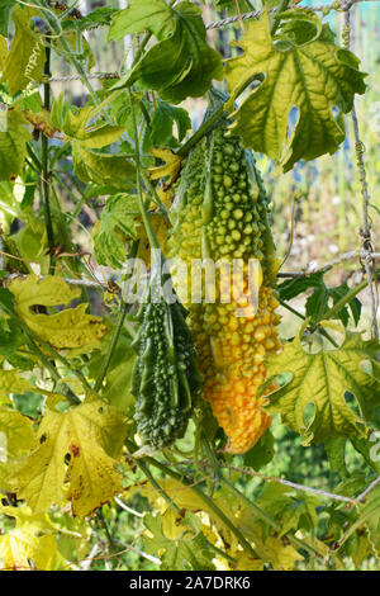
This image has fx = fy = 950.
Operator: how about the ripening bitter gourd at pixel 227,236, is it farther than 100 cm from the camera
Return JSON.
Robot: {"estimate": false}
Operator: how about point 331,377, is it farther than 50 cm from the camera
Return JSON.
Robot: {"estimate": true}
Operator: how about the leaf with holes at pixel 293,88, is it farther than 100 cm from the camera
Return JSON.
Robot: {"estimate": false}
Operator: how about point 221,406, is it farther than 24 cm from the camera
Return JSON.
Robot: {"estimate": true}
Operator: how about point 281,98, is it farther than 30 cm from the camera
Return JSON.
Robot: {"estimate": true}
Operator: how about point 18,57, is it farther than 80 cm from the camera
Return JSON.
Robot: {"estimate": false}
